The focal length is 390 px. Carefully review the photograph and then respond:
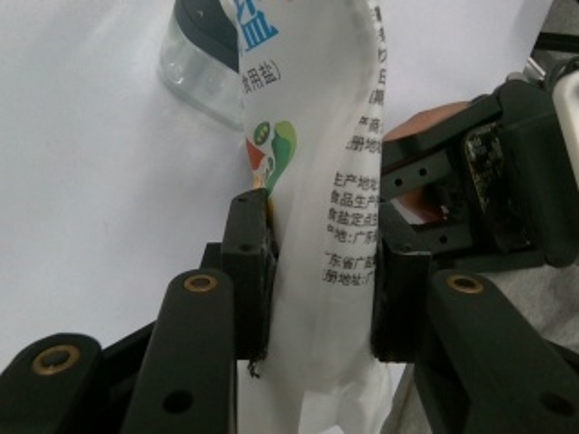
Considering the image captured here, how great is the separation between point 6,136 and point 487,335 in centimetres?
22.7

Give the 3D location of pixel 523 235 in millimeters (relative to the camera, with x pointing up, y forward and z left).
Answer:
(-7, 148, -85)

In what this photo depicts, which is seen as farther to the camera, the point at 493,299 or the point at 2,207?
the point at 2,207

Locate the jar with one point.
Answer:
(196, 62)

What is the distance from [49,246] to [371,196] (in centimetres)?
18.8

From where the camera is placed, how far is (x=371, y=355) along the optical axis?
3.38 inches

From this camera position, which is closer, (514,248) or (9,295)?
(514,248)

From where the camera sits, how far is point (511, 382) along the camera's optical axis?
5.3cm

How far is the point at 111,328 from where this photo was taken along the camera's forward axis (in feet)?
0.680

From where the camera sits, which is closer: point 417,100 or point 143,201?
point 143,201

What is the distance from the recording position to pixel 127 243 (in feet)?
0.701

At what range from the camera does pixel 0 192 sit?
18.9cm

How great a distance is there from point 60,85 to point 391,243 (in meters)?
0.204

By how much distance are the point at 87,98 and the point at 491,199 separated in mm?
205

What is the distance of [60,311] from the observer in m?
0.197

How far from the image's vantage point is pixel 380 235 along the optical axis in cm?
8.7

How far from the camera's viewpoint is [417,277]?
0.081 meters

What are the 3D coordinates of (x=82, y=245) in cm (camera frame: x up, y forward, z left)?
(-1.5, 20.4, 11.1)
